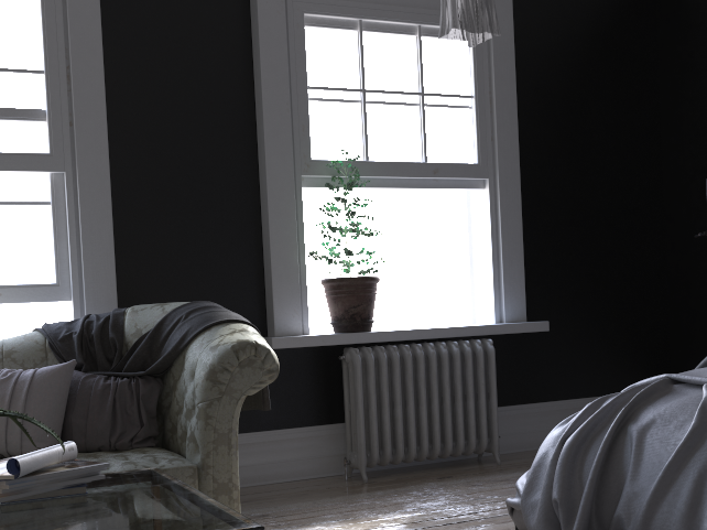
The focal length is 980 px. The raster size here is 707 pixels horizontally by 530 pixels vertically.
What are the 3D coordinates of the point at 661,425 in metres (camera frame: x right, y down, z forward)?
(1.17, 0.61, 3.64)

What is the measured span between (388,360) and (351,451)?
61 centimetres

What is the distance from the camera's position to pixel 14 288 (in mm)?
5449

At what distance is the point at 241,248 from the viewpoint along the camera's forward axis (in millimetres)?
6054

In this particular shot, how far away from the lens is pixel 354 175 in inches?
245

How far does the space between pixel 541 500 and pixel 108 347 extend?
2.32 metres

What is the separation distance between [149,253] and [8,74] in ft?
4.05

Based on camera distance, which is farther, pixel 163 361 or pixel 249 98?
pixel 249 98

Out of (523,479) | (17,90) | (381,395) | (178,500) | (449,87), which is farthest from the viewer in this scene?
(449,87)

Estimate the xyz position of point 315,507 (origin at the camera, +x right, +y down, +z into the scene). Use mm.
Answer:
(-205, 1305, 5186)

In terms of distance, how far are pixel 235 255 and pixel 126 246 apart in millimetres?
660

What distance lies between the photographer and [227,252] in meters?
6.02

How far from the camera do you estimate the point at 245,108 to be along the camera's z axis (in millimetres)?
6124

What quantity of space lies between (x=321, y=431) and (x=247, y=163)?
174 cm

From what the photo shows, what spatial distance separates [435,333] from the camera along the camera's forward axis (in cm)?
624

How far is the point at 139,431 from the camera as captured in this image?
4572 millimetres

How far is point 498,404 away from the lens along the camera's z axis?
6742mm

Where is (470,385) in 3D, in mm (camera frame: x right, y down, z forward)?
(754, 771, 6219)

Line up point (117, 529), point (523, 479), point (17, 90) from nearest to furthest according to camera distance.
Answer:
point (117, 529)
point (523, 479)
point (17, 90)

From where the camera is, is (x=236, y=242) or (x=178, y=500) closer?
(x=178, y=500)

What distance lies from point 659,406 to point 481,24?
5.59 ft

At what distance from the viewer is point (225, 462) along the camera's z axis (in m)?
4.21

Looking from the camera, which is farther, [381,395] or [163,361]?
[381,395]
